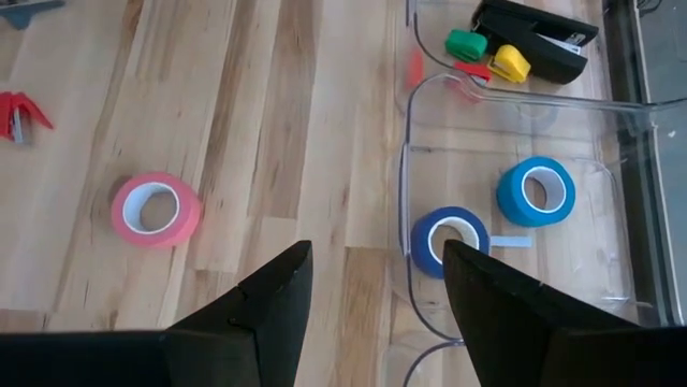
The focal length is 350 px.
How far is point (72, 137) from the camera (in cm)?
30.7
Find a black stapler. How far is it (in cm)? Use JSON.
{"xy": [547, 36], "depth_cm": 35.8}
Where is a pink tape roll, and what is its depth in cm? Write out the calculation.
Pixel: (146, 184)
Edge pixels: (153, 247), (159, 172)
Apparent span = √((159 - 153)² + (247 - 172)²) = 75 px
Real span ≈ 6.1 cm
Distance from the camera = focal length × real span / apparent span = 350 × 6.1 / 75 = 28.5 cm
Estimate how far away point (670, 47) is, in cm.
38.4
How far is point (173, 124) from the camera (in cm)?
31.9
